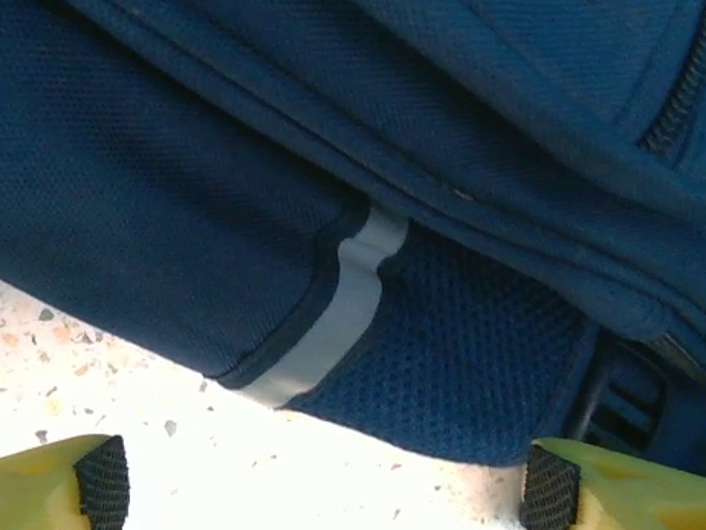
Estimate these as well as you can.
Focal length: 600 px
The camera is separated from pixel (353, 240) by 11.4cm.
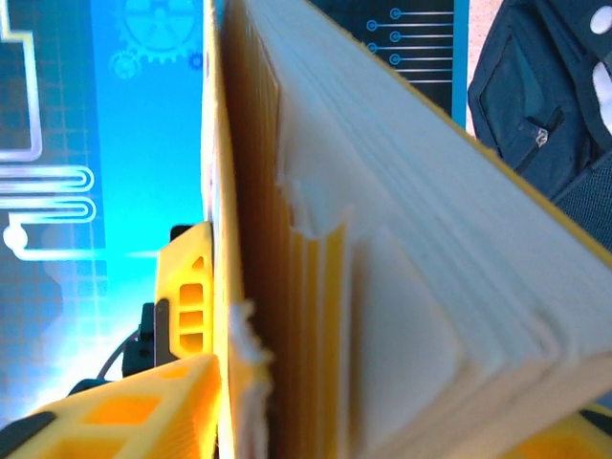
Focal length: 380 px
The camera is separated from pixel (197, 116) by 63.1cm.
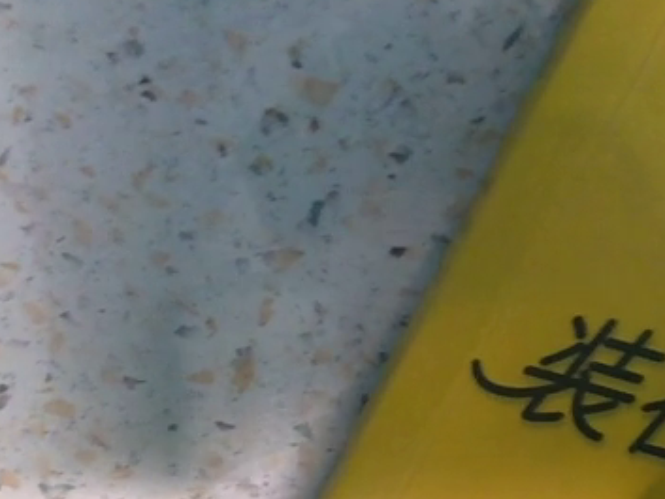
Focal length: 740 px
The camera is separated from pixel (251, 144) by 9.5cm.
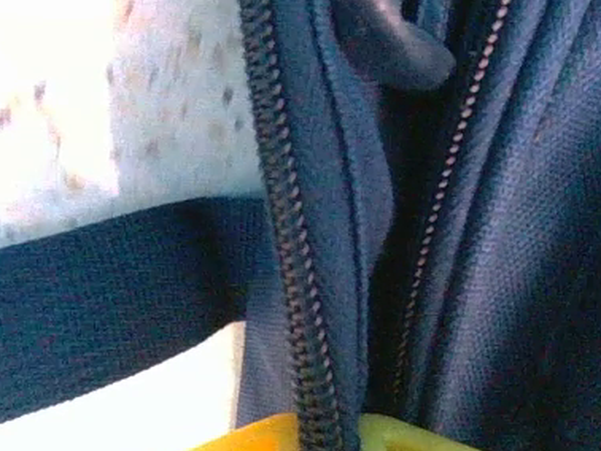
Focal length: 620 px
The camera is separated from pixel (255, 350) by 10.8cm.
